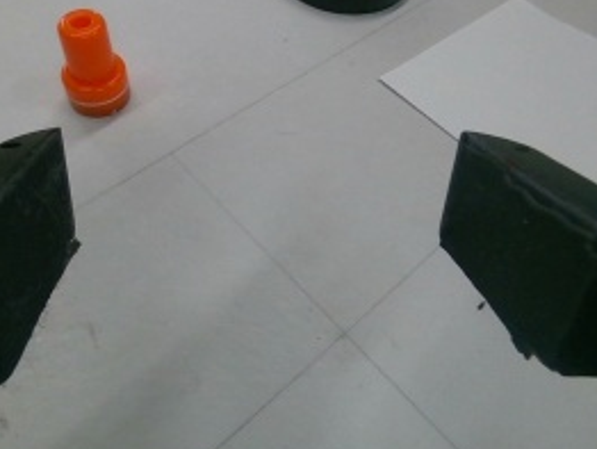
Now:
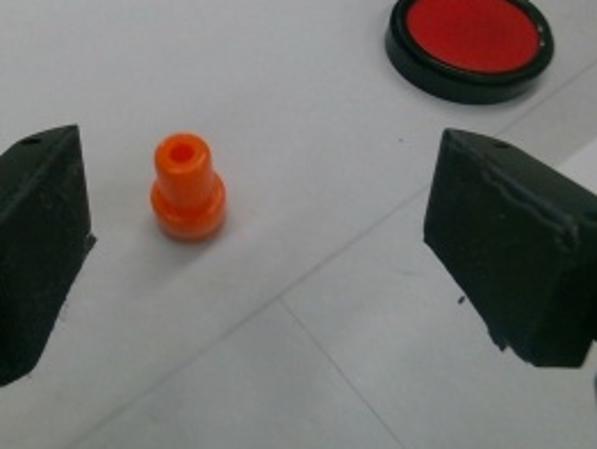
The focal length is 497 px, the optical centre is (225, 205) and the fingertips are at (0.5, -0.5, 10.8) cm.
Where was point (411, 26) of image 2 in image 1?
out of view
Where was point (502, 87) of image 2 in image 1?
out of view
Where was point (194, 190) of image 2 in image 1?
[95, 58]
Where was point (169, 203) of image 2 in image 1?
[77, 75]
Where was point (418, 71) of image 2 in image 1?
out of view
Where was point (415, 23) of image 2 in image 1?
out of view
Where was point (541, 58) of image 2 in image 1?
out of view
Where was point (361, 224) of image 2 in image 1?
[246, 100]
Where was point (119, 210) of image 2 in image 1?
[36, 96]
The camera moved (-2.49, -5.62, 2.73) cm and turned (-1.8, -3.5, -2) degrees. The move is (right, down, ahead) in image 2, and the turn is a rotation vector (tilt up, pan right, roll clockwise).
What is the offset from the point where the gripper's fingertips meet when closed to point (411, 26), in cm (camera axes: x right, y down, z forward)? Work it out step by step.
Match in image 1: out of view, so can't triangulate
Depth ≈ 21.2 cm
Right of the camera = (x - centre x) × depth / focal length = (411 - 225) × 21.2 / 497 = 7.9 cm
Down from the camera = (y - centre y) × depth / focal length = (26 - 205) × 21.2 / 497 = -7.6 cm
From the fingertips = (right, down, depth) - fingertips = (7.9, -7.6, 21.2) - (0.5, -0.5, 10.8) = (7.4, -7.1, 10.4) cm
Between the fingers? no
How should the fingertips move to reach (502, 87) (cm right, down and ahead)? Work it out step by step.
Match in image 1: out of view, so can't triangulate
Depth ≈ 19.6 cm
Right of the camera = (x - centre x) × depth / focal length = (502 - 225) × 19.6 / 497 = 10.9 cm
Down from the camera = (y - centre y) × depth / focal length = (87 - 205) × 19.6 / 497 = -4.7 cm
From the fingertips = (right, down, depth) - fingertips = (10.9, -4.7, 19.6) - (0.5, -0.5, 10.8) = (10.4, -4.2, 8.8) cm
Between the fingers? no
